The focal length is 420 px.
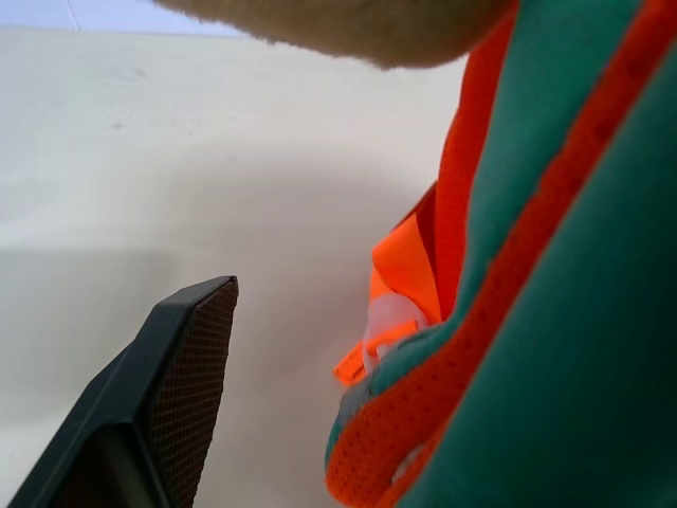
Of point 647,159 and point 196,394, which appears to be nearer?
point 647,159

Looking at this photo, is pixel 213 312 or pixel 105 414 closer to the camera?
pixel 105 414

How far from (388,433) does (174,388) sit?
35 millimetres

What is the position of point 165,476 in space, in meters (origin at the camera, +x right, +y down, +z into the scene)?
(-0.026, 0.034, 0.063)

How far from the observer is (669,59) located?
47 mm

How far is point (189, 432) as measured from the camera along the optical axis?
71mm

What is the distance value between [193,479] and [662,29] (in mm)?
98

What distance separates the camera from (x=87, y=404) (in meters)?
0.061

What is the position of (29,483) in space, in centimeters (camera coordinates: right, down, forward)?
(-4.0, 3.1, 5.5)

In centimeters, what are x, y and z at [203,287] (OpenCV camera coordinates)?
(-2.8, 0.7, 9.0)

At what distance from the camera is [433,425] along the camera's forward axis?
7.1cm

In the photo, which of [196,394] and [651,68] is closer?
[651,68]

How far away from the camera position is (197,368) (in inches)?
2.94

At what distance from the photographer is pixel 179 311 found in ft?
0.244

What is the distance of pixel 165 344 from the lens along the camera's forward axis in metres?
0.067

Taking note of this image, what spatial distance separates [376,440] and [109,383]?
4.3 centimetres

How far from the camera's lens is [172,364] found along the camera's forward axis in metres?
0.065

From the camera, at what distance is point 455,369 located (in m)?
0.068

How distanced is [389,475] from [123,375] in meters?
0.053

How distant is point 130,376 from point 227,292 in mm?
35

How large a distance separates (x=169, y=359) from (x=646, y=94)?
0.074 metres
